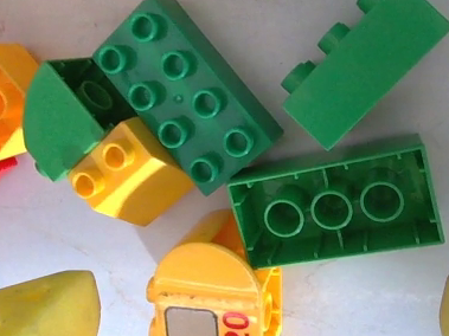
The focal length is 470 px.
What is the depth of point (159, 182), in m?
0.160
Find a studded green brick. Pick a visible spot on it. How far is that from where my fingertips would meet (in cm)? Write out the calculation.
Where the fingertips would meet: at (271, 295), depth ~ 9.4 cm
Studded green brick: at (160, 60), depth ~ 15.5 cm
Forward = object depth - fingertip depth = 15.5 - 9.4 = 6.1 cm
Right of the fingertips ~ -3.6 cm
Down from the fingertips ~ -5.6 cm
Straight-line distance = sqrt(forward**2 + right**2 + down**2) = sqrt(6.1**2 + (-3.6)**2 + (-5.6)**2) = 9.0 cm
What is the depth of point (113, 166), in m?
0.150
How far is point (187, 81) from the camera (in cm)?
15.4
